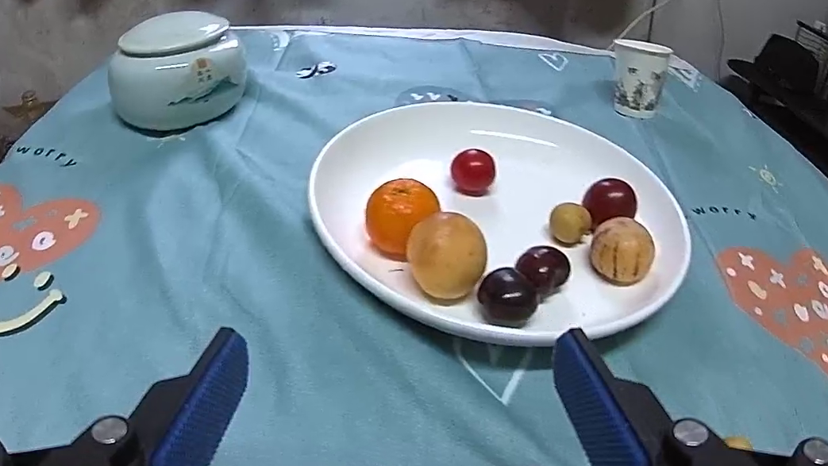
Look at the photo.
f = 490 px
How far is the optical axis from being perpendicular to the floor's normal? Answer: 40 degrees
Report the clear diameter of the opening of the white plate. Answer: 0.24 metres
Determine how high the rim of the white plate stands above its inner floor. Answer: 0.03 metres
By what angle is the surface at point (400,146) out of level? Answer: 30 degrees
